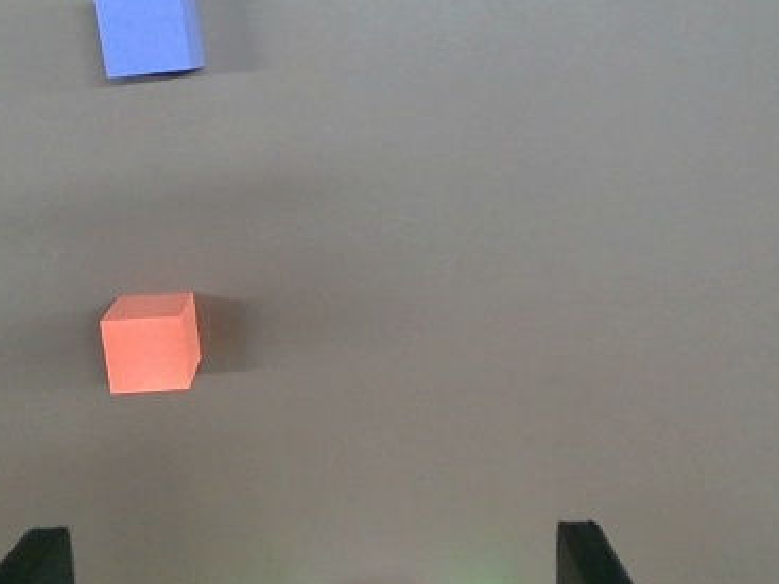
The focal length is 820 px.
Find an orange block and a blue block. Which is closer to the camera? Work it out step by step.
Orange block: at (149, 336), depth ≈ 62.6 cm
Blue block: at (149, 22), depth ≈ 56.3 cm
Compare the depths: 56.3 < 62.6
Answer: blue block
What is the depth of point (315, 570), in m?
0.75
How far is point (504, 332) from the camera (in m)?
0.69
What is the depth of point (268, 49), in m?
0.63
